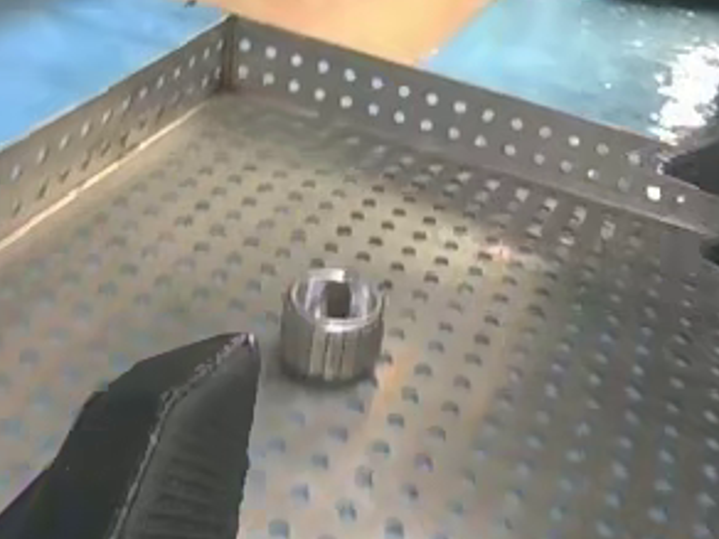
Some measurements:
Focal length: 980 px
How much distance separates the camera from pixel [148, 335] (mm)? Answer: ~337 mm.
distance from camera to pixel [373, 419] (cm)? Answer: ~31.4 cm.
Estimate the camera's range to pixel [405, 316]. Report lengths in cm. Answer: ~36.4 cm.
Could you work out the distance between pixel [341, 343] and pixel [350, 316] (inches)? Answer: ~0.5 in.
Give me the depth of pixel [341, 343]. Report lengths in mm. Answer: ~317 mm.
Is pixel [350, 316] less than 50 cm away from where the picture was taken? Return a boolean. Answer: True
